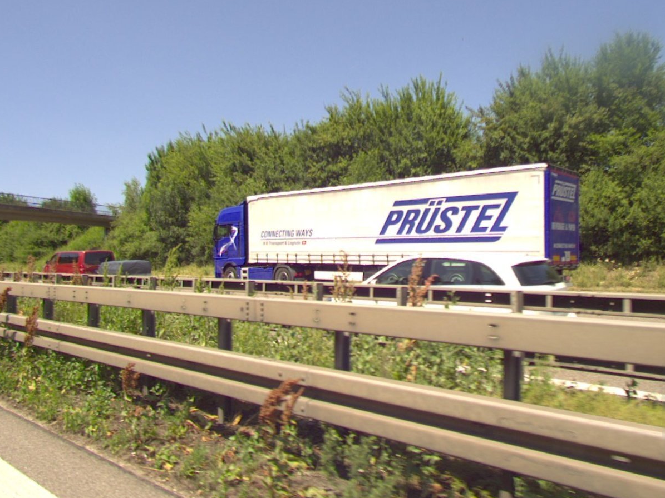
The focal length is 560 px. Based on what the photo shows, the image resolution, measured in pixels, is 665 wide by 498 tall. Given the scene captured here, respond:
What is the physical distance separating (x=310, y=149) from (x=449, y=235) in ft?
71.9

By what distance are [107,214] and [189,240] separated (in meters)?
21.6

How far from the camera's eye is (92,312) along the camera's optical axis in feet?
27.7

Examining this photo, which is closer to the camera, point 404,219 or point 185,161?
point 404,219

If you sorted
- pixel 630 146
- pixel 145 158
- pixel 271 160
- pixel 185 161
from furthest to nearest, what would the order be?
1. pixel 145 158
2. pixel 185 161
3. pixel 271 160
4. pixel 630 146

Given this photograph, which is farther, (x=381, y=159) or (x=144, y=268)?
(x=381, y=159)

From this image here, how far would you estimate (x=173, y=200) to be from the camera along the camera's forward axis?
46.2m

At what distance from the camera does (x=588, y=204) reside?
586 inches

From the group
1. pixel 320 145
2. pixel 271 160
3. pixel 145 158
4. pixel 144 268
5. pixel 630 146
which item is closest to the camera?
pixel 144 268

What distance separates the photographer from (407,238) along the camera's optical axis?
18.9 meters

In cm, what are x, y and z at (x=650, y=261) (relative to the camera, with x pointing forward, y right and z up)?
(640, 373, -14)

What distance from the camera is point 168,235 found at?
46.1 metres

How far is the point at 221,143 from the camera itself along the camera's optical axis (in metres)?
44.0

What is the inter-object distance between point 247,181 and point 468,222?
28286 millimetres

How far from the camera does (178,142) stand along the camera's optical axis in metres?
51.3

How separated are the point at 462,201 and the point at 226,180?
30269 mm

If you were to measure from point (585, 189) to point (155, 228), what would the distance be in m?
38.3

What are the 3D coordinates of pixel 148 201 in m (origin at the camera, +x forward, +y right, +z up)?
(48.10, -15.69, 3.97)

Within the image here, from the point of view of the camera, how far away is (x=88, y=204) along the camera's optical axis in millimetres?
71635

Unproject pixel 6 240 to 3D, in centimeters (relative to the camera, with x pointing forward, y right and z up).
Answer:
(7391, -4248, 110)

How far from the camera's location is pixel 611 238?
14.4 m

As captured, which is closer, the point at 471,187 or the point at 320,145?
the point at 471,187

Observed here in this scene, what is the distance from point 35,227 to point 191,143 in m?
32.2
